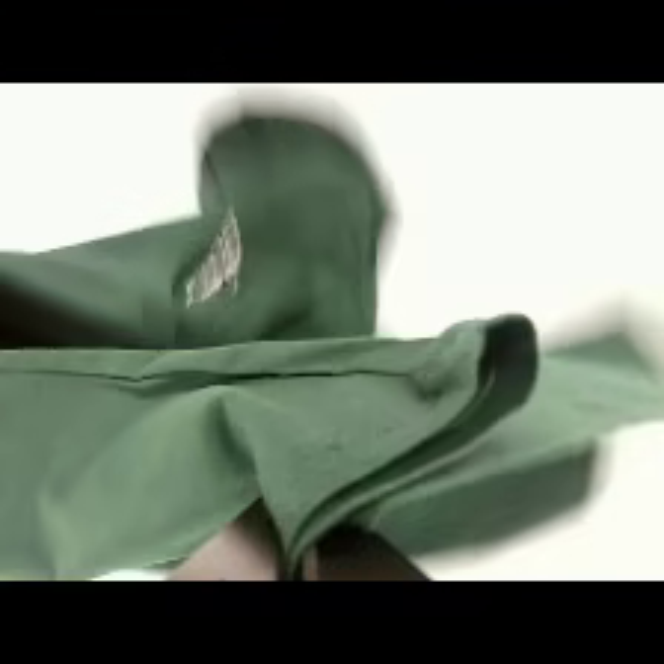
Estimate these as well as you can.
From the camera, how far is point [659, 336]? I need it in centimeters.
43.7 cm

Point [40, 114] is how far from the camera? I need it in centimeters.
69.1 cm

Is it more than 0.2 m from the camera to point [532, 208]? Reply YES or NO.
YES

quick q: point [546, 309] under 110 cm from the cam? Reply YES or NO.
YES

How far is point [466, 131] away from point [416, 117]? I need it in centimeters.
4.3 cm

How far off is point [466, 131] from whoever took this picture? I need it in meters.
0.513 m

